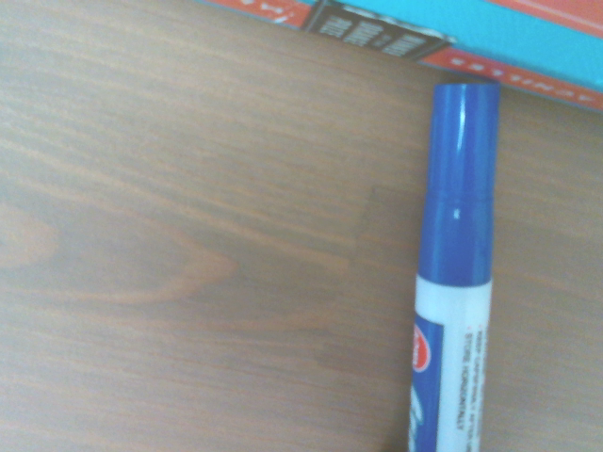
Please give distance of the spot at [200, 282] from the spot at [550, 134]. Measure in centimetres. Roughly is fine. About 8 cm
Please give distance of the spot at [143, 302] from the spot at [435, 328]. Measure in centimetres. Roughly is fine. About 6 cm
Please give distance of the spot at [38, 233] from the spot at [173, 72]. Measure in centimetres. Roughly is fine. About 4 cm
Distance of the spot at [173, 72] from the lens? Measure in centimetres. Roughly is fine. About 12 cm
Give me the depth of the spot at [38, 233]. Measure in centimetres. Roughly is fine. About 12 cm
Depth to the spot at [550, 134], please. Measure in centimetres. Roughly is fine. About 13 cm
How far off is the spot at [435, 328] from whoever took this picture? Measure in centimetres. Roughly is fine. About 12 cm
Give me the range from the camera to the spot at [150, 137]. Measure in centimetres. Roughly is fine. About 12 cm
